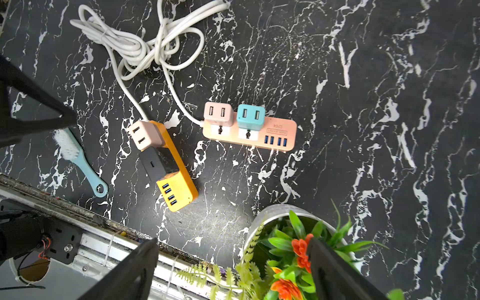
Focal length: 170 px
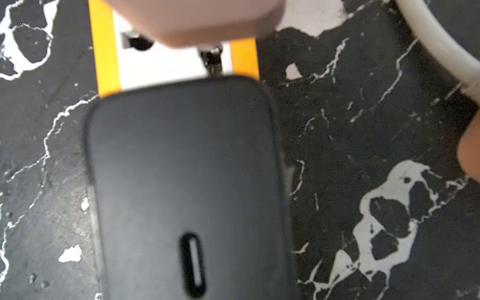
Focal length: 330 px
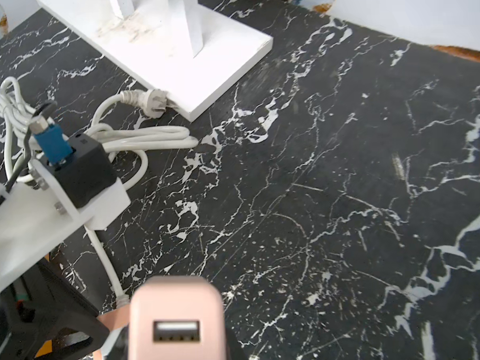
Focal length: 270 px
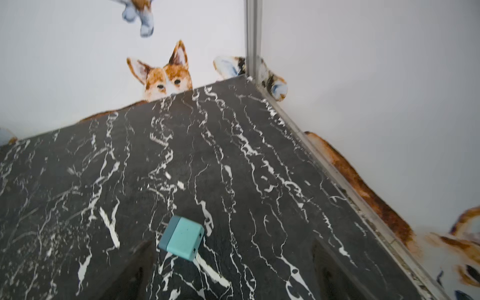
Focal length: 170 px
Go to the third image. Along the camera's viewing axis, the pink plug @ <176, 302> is 3 inches out.
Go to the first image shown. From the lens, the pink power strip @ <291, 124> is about 11 inches away.
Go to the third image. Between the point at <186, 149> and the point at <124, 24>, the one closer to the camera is the point at <186, 149>.
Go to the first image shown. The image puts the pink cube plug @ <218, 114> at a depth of 10 inches.
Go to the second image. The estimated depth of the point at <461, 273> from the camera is 5 inches.
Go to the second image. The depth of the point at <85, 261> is 5 inches.
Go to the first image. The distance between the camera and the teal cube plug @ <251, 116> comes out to 10 inches.
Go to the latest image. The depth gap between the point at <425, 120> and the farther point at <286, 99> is 10 inches.
